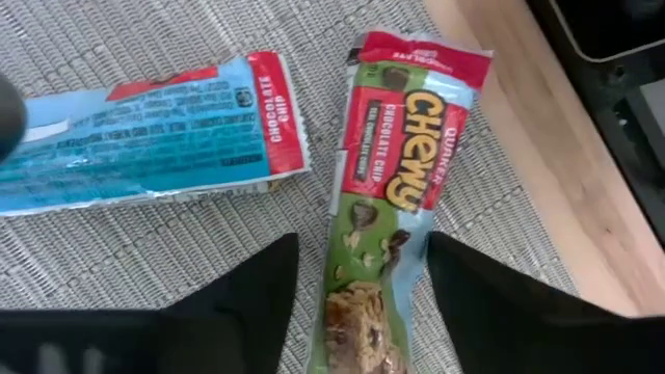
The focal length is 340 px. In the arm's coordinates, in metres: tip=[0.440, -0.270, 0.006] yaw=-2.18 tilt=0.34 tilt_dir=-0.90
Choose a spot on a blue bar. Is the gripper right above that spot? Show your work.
Blue bar: pixel (136, 129)
Spot straight below the gripper: (366, 249)
Gap right in the picture ≈ -0.069 m
Gap up in the picture ≈ 0.037 m
Picture right, in the arm's axes = (cos(yaw), sin(yaw)) = (cos(-2.18), sin(-2.18)) = (-0.572, -0.820)
Picture up, in the arm's axes = (-sin(yaw), cos(yaw)) = (0.820, -0.572)
Move = gap right × picture right + gap up × picture up = -0.069 × (-0.572, -0.820) + 0.037 × (0.820, -0.572) = (0.070, 0.035) m
New position = tip + move = (0.440, -0.270) + (0.070, 0.035) = (0.510, -0.235) m
Distance to move = √(0.070² + 0.035²) = 0.078 m
Lined up (within 0.02 m)? 0.078 ≥ 0.02, so no
